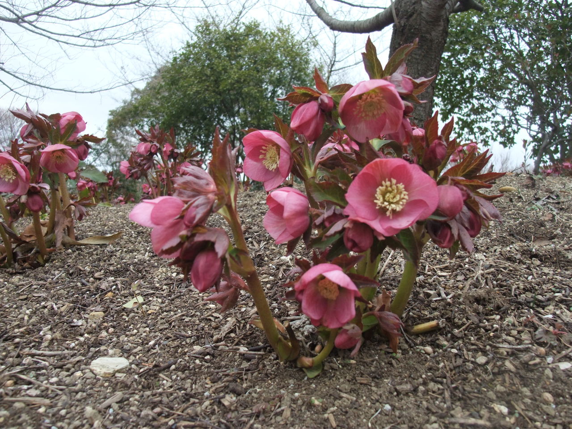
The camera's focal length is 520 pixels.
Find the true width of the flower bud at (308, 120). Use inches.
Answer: Close to 1.0 inches.
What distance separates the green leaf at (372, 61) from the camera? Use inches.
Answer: Estimated at 15.5 inches.
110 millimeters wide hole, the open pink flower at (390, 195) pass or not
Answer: yes
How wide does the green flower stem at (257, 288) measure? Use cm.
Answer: Somewhere near 1.0 centimeters.
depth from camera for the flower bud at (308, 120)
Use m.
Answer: Roughly 0.379 meters.
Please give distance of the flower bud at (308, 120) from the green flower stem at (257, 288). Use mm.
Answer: It's about 135 millimeters.
